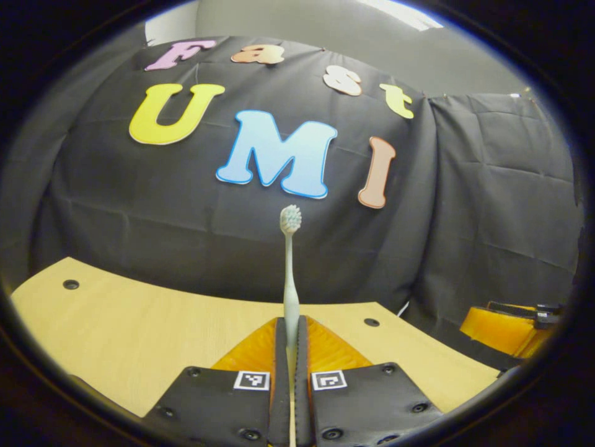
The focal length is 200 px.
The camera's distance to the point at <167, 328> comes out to 30.6 centimetres.
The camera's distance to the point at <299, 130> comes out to 71.2 centimetres.
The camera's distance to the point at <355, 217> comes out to 80.5 centimetres.
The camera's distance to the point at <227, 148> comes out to 64.2 centimetres.
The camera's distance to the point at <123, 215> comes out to 53.6 centimetres.
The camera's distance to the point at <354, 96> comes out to 77.1 centimetres.
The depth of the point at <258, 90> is 64.9 centimetres.
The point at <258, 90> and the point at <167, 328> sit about 96.7 centimetres from each other.
